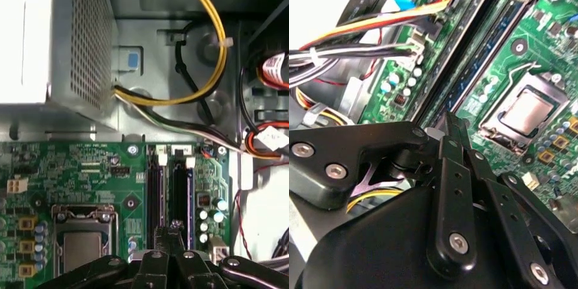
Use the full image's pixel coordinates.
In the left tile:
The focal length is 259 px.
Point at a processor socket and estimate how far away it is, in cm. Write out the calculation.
Location: (82, 241)
Edge pixels: (53, 240), (117, 237)
Size in the image = √((117 - 53)² + (240 - 237)²) = 64 px
Actual size ≈ 5.1 cm
Distance = focal length × actual size / size in the image = 259 × 5.1 / 64 = 20.6 cm
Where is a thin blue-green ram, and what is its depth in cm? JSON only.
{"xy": [190, 198], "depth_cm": 18.7}
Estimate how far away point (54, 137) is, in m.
0.21
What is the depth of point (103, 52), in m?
0.15
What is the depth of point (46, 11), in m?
0.07
